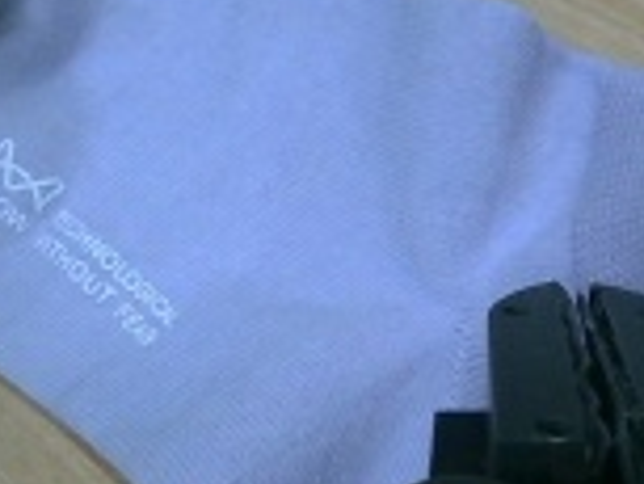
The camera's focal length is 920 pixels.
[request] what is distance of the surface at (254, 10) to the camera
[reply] 14.7 cm.
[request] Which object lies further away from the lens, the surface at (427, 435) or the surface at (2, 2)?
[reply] The surface at (2, 2).
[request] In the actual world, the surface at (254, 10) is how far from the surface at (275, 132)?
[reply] 2.7 cm.
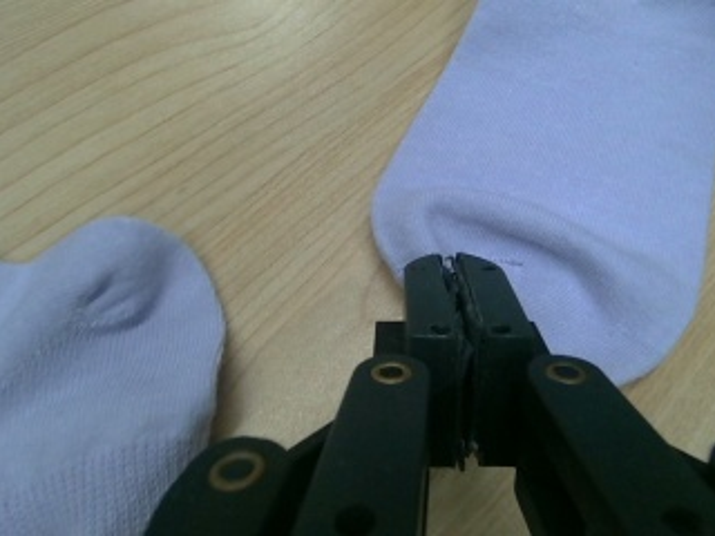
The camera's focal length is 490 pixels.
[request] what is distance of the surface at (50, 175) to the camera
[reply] 13.3 cm.
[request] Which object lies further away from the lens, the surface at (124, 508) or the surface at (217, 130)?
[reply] The surface at (217, 130).
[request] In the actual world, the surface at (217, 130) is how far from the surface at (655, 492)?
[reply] 12.9 cm.
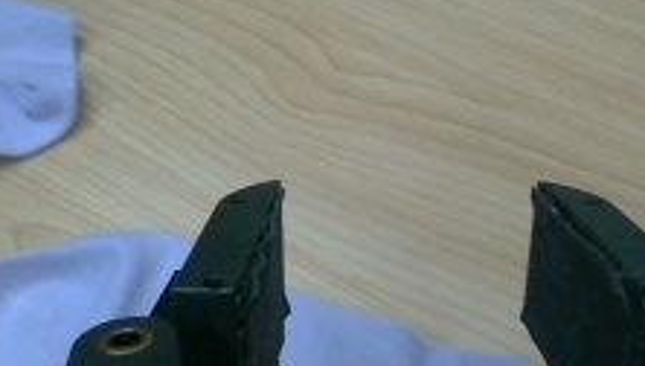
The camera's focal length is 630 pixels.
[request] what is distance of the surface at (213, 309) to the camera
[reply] 7.2 cm.
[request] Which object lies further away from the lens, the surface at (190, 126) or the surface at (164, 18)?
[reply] The surface at (164, 18).
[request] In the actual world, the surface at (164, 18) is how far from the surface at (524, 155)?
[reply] 16.3 cm.
